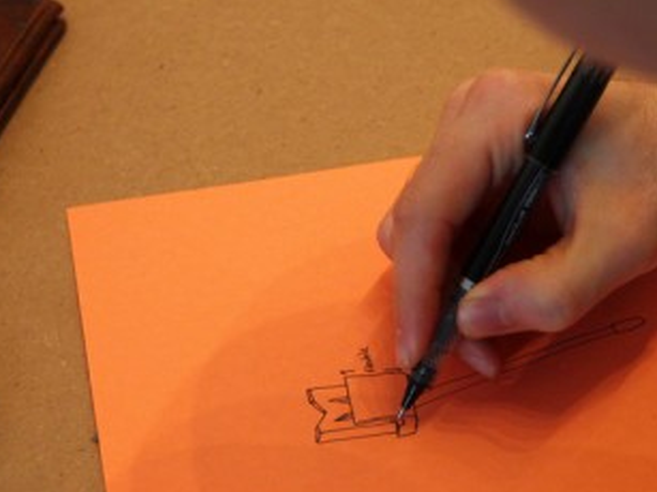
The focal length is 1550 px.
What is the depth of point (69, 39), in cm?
57.2
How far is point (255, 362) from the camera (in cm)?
48.1
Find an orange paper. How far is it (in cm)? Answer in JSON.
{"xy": [523, 473], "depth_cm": 45.9}
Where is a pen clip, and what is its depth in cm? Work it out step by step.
Position in the image: (551, 97)
Opposite edges: (525, 148), (576, 50)
Apparent size = √((576 − 525)² + (148 − 50)²) = 110 px
Actual size ≈ 3.4 cm
Depth = focal length × actual size / apparent size = 1550 × 3.4 / 110 = 47.9 cm
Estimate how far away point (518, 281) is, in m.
0.466
